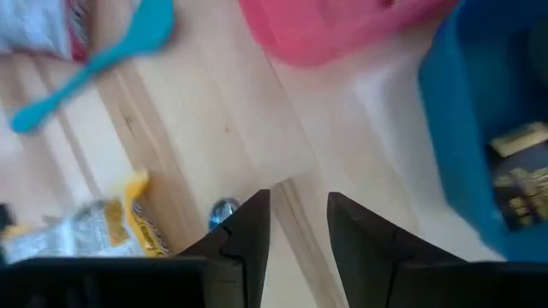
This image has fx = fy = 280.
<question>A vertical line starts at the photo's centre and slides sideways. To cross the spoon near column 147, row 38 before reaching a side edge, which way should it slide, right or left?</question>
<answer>Left.</answer>
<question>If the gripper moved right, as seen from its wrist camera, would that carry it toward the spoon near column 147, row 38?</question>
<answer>No.</answer>
